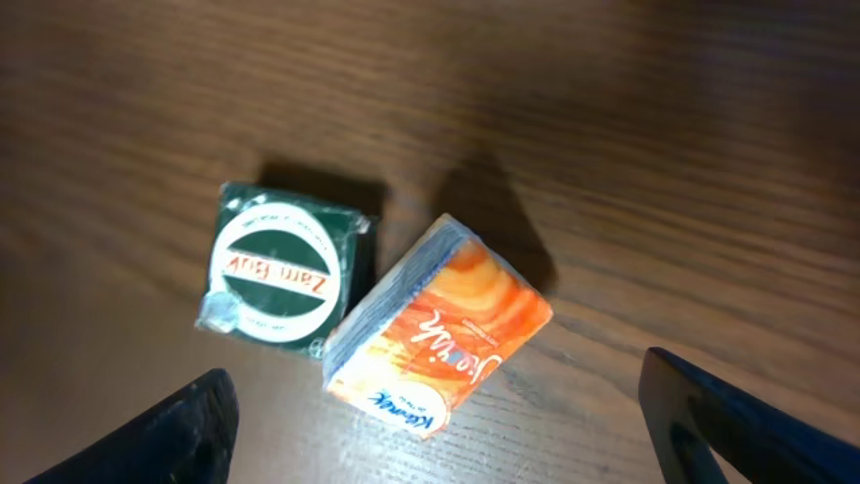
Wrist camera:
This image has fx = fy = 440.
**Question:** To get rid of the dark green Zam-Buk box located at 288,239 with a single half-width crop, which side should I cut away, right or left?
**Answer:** left

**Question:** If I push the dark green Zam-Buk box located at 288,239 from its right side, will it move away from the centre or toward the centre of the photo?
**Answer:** away from the centre

